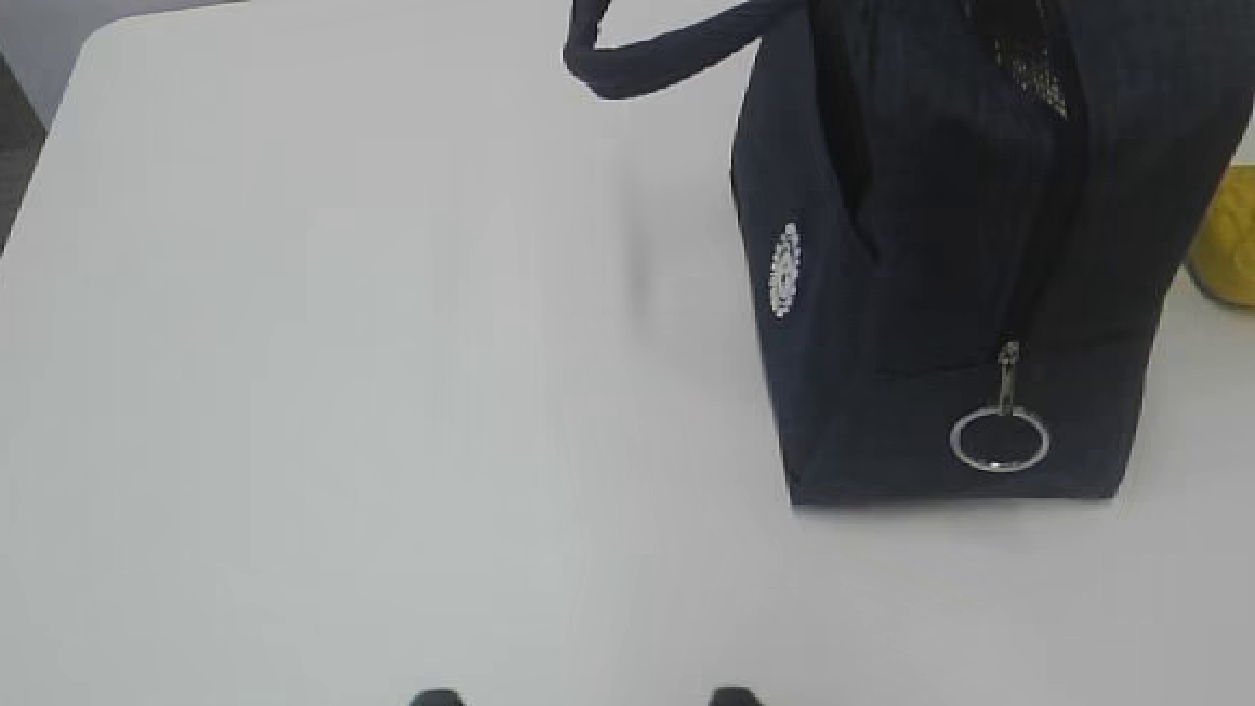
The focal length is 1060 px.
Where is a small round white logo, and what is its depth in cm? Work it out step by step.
Pixel: (782, 271)
Endpoints: (784, 228), (784, 317)
Apparent span = 317 - 228 = 89 px
Physical span: about 2.9 cm
Depth = focal length * physical span / apparent span = 1060 * 2.9 / 89 = 34.5 cm
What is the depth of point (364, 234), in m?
0.477
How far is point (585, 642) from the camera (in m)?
0.345
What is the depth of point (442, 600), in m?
0.357
